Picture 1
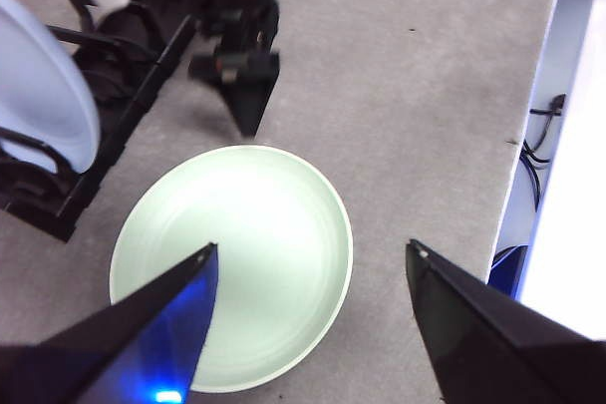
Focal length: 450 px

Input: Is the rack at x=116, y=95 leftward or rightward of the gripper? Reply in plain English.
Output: The rack at x=116, y=95? left.
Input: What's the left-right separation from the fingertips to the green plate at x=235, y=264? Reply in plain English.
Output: Looks like 2.6 in left.
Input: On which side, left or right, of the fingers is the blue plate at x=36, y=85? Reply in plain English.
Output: Left, judging by the image.
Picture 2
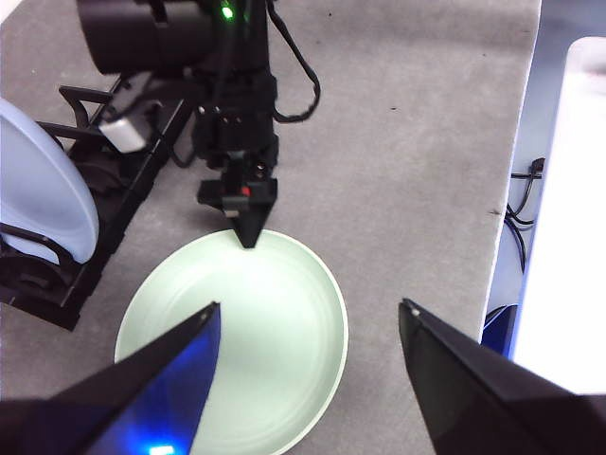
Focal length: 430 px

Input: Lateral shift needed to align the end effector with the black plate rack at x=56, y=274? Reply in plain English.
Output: 9.8 in left, more or less.
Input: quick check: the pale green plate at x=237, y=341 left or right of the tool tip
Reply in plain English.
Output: My answer: left.
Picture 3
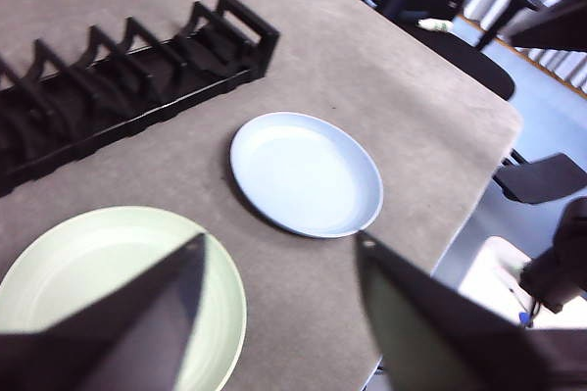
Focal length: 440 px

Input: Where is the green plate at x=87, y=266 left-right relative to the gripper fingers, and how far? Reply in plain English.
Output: I'd say 6.9 in left.
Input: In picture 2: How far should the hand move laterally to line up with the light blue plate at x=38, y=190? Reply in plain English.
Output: Around 10.0 in left.
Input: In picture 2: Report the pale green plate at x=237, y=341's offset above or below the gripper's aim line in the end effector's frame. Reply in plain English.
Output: Should be 6.3 in down.
